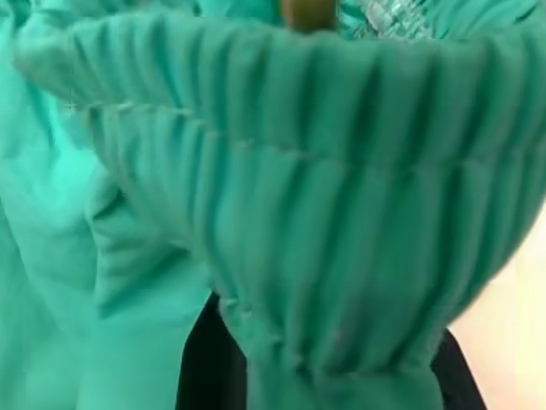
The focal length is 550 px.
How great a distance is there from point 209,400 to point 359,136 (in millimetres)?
33

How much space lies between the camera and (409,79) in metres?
0.052

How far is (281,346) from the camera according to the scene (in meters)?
0.061

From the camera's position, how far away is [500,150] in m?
0.059

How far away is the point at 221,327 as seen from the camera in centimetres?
6.7

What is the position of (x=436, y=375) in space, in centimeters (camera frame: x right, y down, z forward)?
(1.9, 1.9, 6.4)

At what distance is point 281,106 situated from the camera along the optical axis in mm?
54

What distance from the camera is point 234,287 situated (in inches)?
2.47

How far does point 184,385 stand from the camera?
0.062 meters

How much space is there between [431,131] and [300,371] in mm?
29

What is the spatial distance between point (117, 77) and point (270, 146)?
0.059 ft

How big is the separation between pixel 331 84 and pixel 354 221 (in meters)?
0.015

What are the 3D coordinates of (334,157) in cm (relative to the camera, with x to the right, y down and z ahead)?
(0.6, -0.5, 5.6)

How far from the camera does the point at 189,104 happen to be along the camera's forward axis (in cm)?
5.6

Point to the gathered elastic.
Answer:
[360,186]
